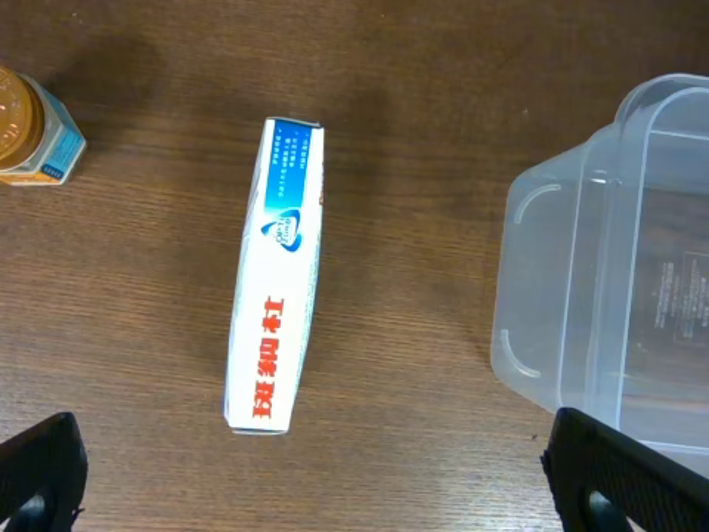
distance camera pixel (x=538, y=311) 24.0 cm
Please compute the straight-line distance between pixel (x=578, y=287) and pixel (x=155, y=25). 22.0 cm
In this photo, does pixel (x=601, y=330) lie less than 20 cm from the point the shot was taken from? Yes
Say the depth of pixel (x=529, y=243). 24.9 cm
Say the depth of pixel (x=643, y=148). 15.0 cm
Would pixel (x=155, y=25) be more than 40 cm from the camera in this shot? No
